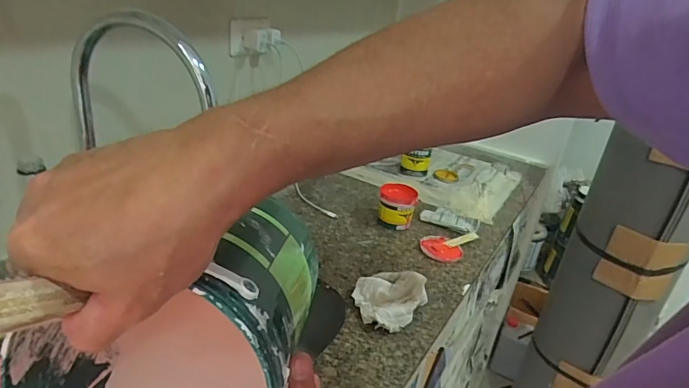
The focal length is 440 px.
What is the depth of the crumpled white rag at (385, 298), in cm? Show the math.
Endpoints: (351, 296), (427, 296)
Actual size: about 11.5 cm
Apparent size = 427 - 351 = 76 px
Depth = focal length * actual size / apparent size = 440 * 11.5 / 76 = 66.6 cm
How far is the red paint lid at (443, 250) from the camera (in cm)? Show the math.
Endpoints: (419, 243), (463, 254)
Actual size: about 8.7 cm
Apparent size = sqrt((463 - 419)^2 + (254 - 243)^2) = 45 px
Depth = focal length * actual size / apparent size = 440 * 8.7 / 45 = 85.1 cm
